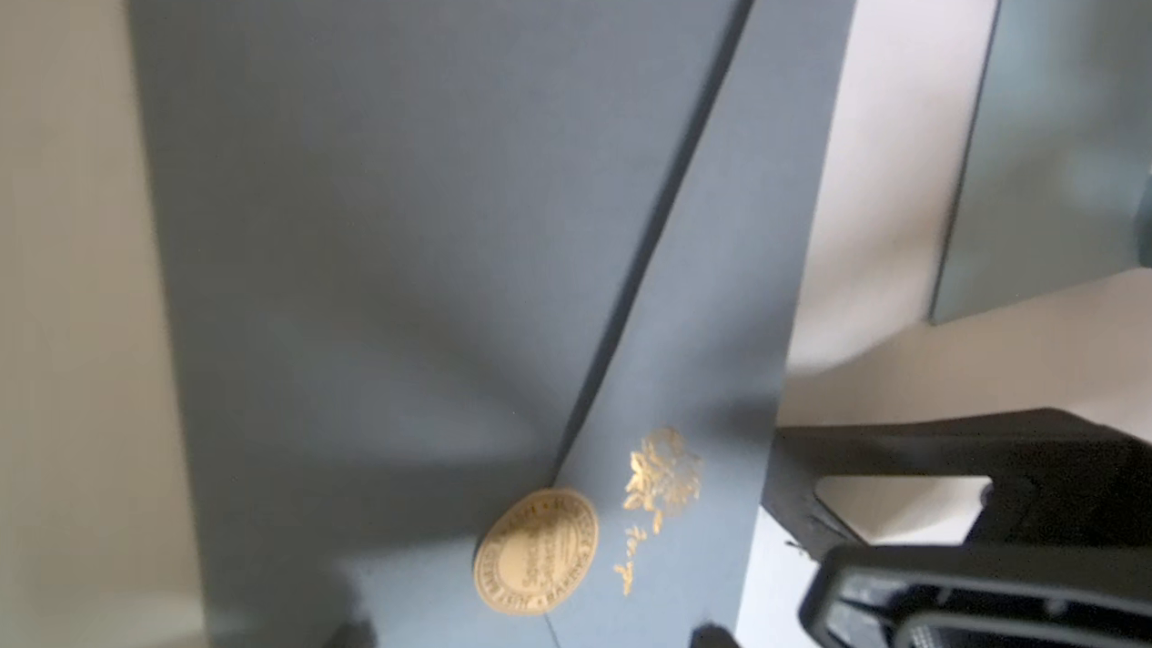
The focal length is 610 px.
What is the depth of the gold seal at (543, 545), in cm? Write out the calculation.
Physical size ≈ 2.6 cm
Edge pixels: (491, 606), (585, 498)
Apparent size = sqrt((585 - 491)^2 + (606 - 498)^2) = 143 px
Distance = focal length * physical size / apparent size = 610 * 2.6 / 143 = 11.1 cm
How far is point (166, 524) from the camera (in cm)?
8.1
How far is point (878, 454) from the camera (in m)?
0.14
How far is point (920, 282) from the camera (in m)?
0.15
